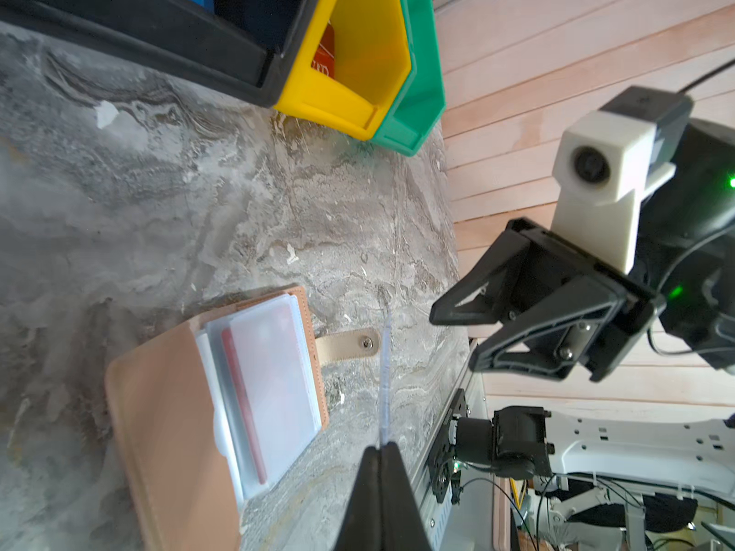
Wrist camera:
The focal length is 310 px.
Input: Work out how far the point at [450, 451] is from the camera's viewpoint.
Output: 0.464 m
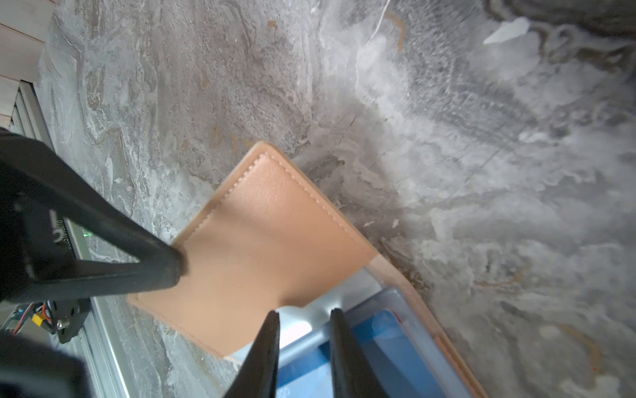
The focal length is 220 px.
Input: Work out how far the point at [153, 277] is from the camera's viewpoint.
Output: 0.089 m
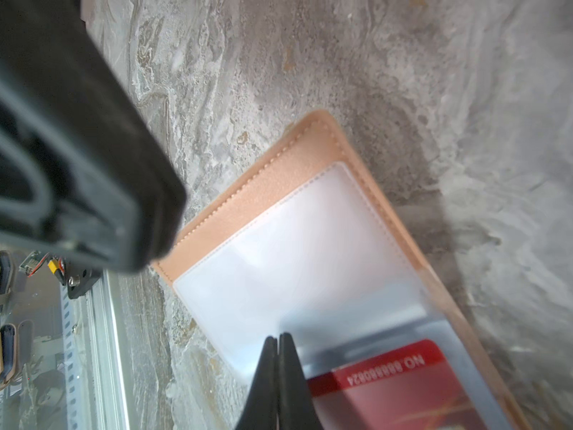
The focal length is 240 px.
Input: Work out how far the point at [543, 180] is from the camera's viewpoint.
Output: 0.077 m
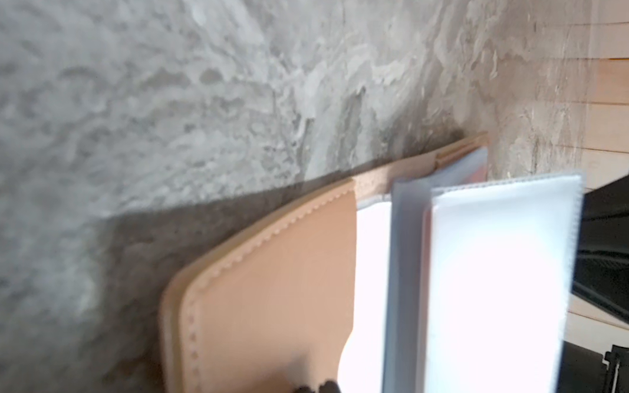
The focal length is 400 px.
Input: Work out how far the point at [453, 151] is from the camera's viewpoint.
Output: 0.143 m
